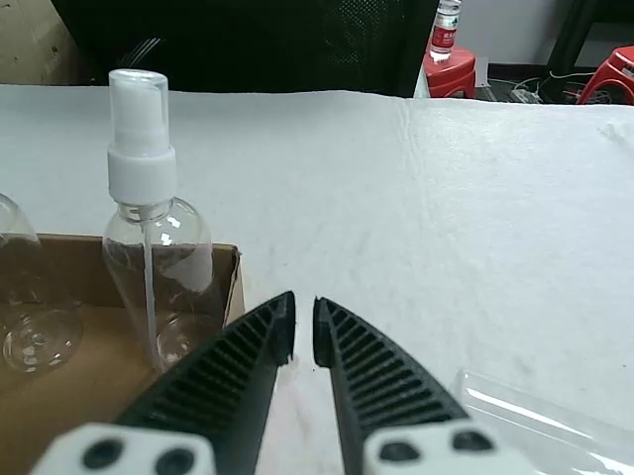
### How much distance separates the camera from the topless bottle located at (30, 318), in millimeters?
About 225 millimeters.

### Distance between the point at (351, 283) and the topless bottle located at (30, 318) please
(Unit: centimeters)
About 17.3 centimeters.

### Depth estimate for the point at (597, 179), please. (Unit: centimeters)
About 37.1 centimeters.

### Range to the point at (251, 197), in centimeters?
About 33.1 centimeters.

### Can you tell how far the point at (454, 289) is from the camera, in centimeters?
About 27.8 centimeters.

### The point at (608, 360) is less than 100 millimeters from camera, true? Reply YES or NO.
NO.

